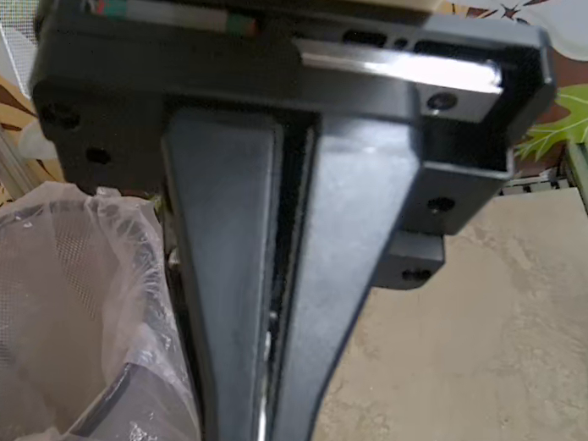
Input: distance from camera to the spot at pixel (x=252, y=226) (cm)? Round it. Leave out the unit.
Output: 10
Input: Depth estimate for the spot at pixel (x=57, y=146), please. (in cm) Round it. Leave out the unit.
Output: 11
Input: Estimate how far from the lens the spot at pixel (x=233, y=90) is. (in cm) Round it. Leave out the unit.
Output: 10
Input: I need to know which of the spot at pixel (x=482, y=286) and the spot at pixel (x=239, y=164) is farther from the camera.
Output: spot at pixel (x=482, y=286)
